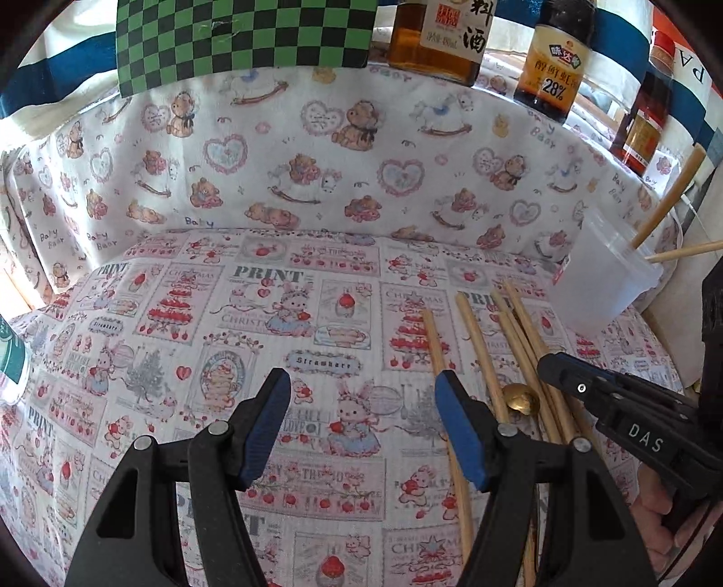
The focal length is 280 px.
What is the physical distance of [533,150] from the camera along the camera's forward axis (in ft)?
0.566

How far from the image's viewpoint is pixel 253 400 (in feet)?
0.294

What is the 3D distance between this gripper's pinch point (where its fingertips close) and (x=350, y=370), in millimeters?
31

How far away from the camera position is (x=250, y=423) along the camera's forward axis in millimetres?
77

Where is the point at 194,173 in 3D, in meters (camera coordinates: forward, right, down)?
(0.175, -0.132, -0.103)

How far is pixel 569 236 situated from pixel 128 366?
16.43 inches

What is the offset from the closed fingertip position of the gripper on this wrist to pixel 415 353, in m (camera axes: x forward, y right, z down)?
(0.044, 0.036, -0.002)

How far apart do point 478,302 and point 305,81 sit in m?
0.209

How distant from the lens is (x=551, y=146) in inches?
6.55

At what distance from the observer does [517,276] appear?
24.4cm

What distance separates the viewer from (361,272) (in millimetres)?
215

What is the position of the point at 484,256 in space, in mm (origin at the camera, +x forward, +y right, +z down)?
(254, 124, -46)

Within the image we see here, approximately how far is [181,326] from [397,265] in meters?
0.172

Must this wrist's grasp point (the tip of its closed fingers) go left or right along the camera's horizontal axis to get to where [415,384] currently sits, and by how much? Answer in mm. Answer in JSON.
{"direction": "right", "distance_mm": 34}

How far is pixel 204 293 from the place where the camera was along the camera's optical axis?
0.596 feet

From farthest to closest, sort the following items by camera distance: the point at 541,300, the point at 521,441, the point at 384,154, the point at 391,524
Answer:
the point at 541,300 → the point at 384,154 → the point at 391,524 → the point at 521,441

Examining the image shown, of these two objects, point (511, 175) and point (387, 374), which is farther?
point (511, 175)

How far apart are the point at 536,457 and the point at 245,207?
0.244 m

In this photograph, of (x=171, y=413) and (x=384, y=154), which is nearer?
(x=171, y=413)

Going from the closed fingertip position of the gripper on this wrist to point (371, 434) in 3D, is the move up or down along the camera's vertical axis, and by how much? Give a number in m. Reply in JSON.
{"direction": "down", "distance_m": 0.036}

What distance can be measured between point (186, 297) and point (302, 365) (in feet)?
0.342

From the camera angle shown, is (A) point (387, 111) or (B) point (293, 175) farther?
(B) point (293, 175)

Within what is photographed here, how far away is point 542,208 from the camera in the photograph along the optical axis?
8.59 inches

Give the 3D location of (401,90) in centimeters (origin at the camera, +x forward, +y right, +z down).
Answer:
(14.4, 2.8, -14.2)

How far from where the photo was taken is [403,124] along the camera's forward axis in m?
0.165

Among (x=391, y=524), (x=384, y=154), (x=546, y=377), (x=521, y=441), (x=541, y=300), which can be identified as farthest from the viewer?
(x=541, y=300)

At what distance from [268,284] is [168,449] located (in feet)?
0.476
